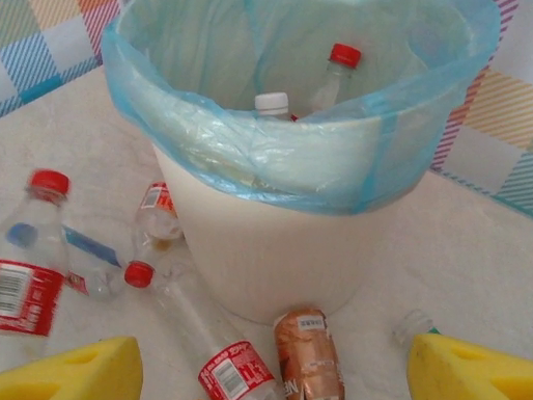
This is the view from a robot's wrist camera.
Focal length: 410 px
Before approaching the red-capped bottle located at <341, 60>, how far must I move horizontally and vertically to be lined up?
right 7.1 centimetres, up 2.0 centimetres

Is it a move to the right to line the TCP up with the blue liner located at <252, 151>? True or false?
false

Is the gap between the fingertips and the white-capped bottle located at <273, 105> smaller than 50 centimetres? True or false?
true

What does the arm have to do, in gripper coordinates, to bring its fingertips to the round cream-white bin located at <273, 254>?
right 0.2 centimetres, down 10.8 centimetres, forward 20.7 centimetres

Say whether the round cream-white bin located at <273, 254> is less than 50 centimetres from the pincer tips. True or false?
true

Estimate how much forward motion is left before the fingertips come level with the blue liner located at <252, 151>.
15.2 centimetres

